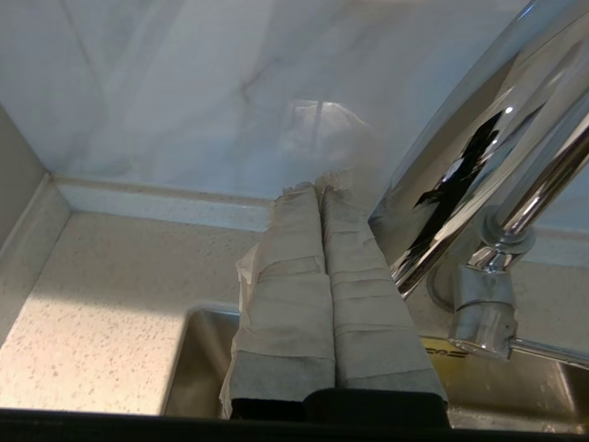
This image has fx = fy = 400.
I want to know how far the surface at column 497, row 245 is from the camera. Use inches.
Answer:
12.1 in.
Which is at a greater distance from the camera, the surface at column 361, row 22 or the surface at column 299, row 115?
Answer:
The surface at column 299, row 115.
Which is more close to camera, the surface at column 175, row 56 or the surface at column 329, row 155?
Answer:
The surface at column 175, row 56.
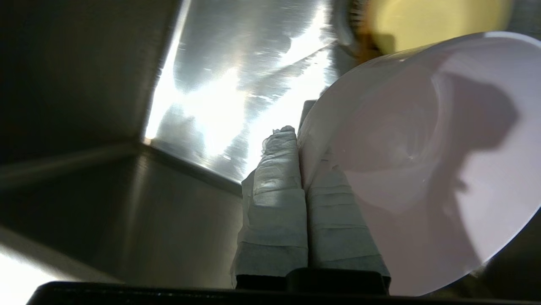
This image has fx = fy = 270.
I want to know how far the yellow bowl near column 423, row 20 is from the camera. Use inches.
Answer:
11.6 in.
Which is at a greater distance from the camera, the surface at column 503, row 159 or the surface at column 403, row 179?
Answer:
The surface at column 403, row 179.
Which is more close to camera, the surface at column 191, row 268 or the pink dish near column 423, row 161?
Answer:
The pink dish near column 423, row 161.
